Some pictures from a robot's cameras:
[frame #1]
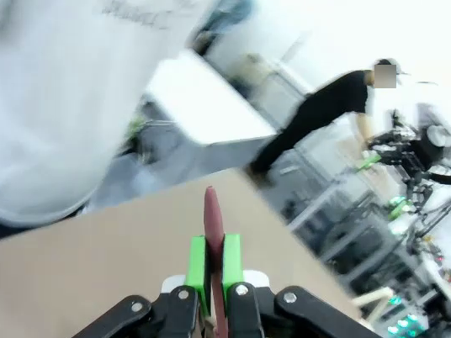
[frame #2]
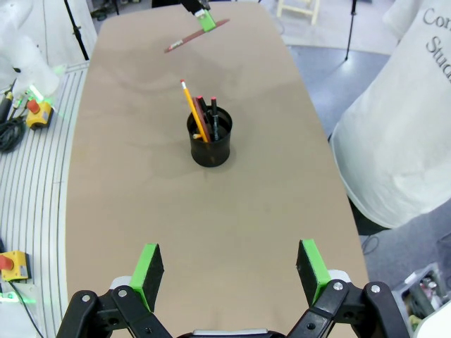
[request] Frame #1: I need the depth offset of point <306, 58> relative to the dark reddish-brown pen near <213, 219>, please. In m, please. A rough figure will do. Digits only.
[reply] 3.7
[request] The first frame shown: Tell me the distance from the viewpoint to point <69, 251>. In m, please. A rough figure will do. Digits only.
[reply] 0.4
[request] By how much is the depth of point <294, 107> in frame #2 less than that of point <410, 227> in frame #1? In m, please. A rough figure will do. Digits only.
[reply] 1.5
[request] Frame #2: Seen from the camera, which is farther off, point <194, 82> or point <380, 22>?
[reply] point <380, 22>
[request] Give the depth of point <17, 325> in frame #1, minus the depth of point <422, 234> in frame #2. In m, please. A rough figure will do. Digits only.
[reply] -1.1
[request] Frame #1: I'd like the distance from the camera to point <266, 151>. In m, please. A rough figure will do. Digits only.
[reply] 2.7
